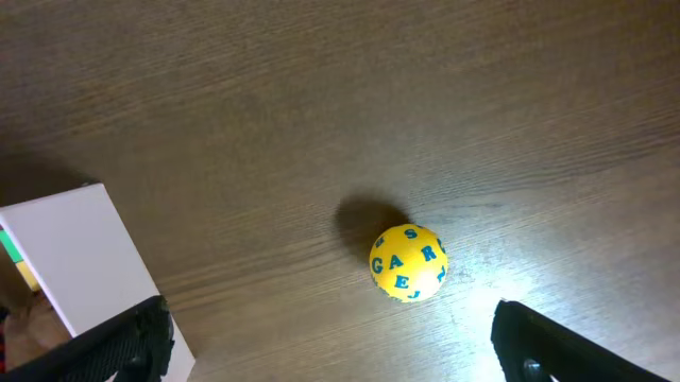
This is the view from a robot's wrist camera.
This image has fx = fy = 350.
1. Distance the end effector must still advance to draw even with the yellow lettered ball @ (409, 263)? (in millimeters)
Approx. 146 mm.
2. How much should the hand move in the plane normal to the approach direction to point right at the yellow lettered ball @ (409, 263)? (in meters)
Go 0.055 m to the right and 0.091 m down.
